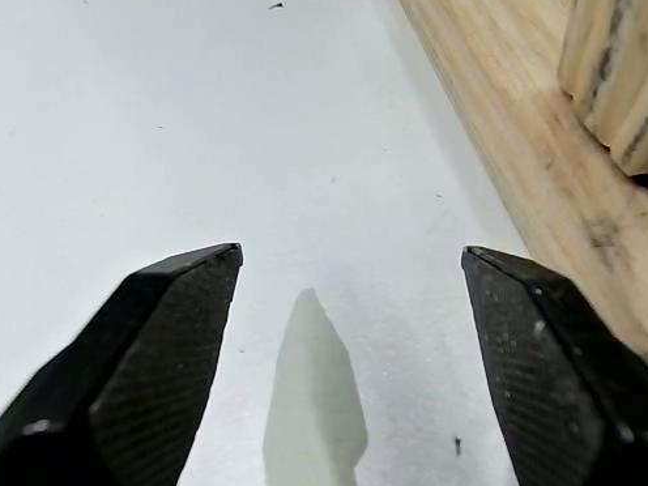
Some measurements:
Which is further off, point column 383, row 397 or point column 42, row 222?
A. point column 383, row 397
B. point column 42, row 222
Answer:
B
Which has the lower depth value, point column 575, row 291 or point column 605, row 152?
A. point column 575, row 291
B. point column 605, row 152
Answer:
A
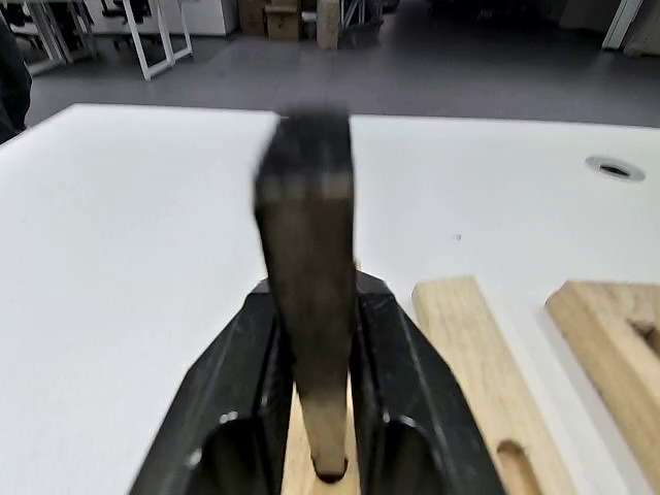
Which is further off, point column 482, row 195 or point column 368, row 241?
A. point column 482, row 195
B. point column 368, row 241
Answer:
A
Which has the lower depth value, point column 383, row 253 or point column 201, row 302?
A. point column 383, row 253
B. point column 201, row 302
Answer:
B
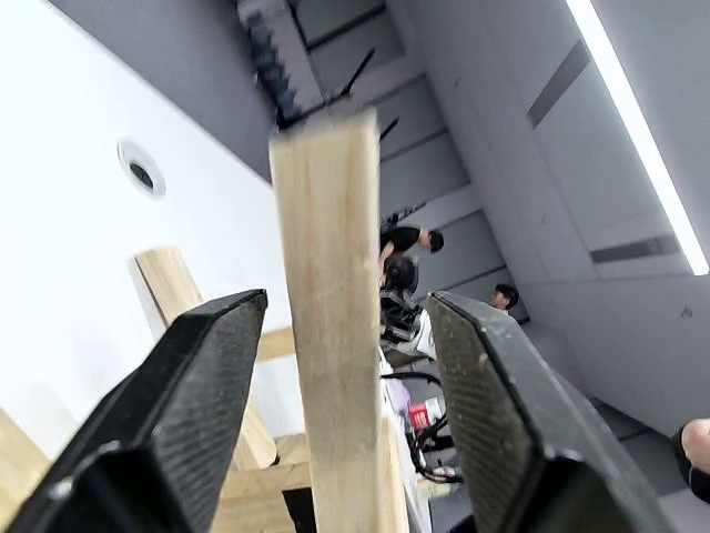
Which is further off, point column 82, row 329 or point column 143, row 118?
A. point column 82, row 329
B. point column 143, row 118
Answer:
B
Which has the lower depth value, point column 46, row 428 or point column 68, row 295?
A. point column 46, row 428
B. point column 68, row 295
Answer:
A
